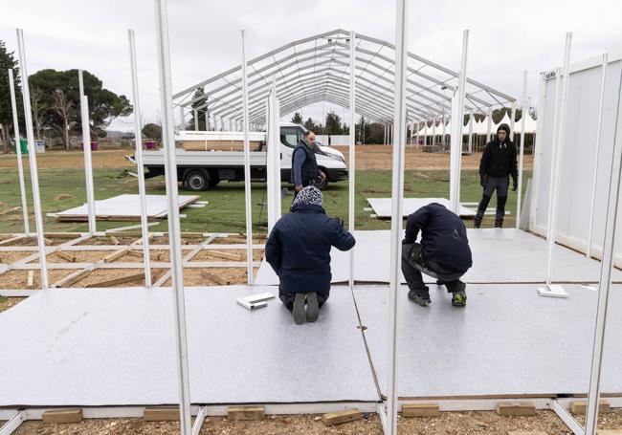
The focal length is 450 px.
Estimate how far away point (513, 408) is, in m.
2.711
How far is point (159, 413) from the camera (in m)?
2.668
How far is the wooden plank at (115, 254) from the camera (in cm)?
643.0
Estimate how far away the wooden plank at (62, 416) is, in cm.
265.2
